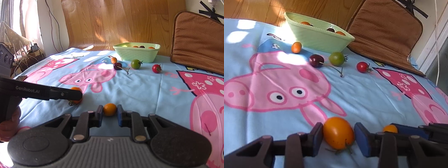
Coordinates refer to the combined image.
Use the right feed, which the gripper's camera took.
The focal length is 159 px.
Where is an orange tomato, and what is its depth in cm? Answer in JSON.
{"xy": [338, 132], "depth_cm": 14.4}
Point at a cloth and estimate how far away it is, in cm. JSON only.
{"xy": [369, 97], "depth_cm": 27.4}
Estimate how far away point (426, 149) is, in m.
0.080
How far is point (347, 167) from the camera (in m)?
0.143
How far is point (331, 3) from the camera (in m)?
0.477
